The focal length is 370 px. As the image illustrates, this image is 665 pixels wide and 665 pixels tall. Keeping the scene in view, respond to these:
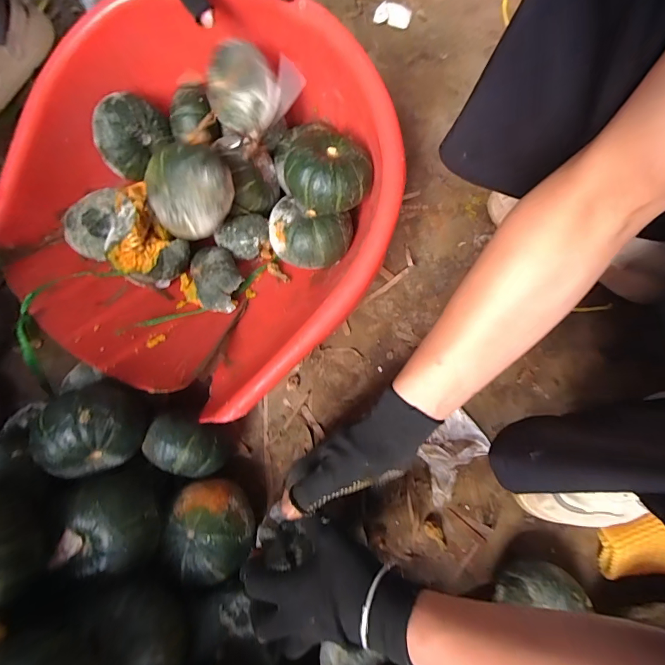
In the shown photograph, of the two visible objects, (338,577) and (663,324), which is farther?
(663,324)

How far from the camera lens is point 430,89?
23.74 inches

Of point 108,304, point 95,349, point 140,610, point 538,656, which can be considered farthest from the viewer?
point 108,304

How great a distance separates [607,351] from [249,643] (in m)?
0.52

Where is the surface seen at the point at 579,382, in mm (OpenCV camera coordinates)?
(310, 63, 468)

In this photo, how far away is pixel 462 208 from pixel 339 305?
0.970 feet

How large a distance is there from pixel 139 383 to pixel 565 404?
0.49 metres

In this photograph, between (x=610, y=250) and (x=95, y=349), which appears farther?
(x=95, y=349)

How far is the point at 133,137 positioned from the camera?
486mm

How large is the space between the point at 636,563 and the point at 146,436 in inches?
20.80

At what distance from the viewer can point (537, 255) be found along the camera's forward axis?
24.6 centimetres

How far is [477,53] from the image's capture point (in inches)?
24.36

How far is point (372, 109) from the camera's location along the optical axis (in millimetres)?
372

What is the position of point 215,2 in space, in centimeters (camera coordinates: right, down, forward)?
(-13.0, -36.8, 41.5)

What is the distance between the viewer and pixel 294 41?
425mm

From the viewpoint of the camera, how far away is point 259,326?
0.46 m

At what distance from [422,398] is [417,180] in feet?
1.27

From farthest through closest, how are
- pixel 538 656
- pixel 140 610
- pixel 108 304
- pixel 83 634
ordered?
pixel 108 304 → pixel 140 610 → pixel 83 634 → pixel 538 656

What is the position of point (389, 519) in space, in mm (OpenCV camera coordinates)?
(64, 212, 422)

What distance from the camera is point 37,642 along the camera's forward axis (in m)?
0.27

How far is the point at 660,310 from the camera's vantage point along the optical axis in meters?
0.46

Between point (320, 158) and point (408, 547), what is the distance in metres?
0.44

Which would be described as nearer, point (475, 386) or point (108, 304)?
point (475, 386)
